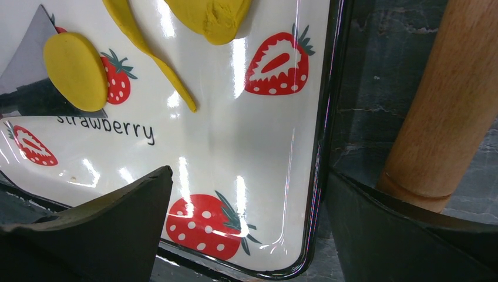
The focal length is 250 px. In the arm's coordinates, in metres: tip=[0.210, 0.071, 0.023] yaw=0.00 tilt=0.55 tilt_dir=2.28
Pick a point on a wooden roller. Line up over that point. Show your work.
Wooden roller: at (453, 110)
Spot straight below the gripper: (254, 159)
Offset right in the picture ≈ 0.084 m
Offset up in the picture ≈ 0.053 m
Picture right, in the arm's axes = (cos(yaw), sin(yaw)) = (cos(0.00), sin(0.00)) = (1.000, 0.000)
Picture up, in the arm's axes = (-sin(yaw), cos(yaw)) = (0.000, 1.000)
Move = offset right × picture right + offset up × picture up = 0.084 × (1.000, 0.000) + 0.053 × (0.000, 1.000) = (0.084, 0.053) m
Goal = tip + move = (0.210, 0.071) + (0.084, 0.053) = (0.294, 0.124) m
Length of the move = √(0.084² + 0.053²) = 0.099 m
Lined up before the move (within 0.02 m)? 0.099 ≥ 0.02, so no
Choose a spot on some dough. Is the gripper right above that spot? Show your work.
Dough: at (73, 63)
Spot straight below the gripper: (254, 159)
Offset right in the picture ≈ -0.132 m
Offset up in the picture ≈ 0.054 m
Picture right, in the arm's axes = (cos(yaw), sin(yaw)) = (cos(0.00), sin(0.00)) = (1.000, 0.000)
Picture up, in the arm's axes = (-sin(yaw), cos(yaw)) = (0.000, 1.000)
Move = offset right × picture right + offset up × picture up = -0.132 × (1.000, 0.000) + 0.054 × (0.000, 1.000) = (-0.132, 0.054) m
Goal = tip + move = (0.210, 0.071) + (-0.132, 0.054) = (0.078, 0.125) m
Length of the move = √((-0.132)² + 0.054²) = 0.143 m
Lined up (within 0.02 m)? 0.143 ≥ 0.02, so no
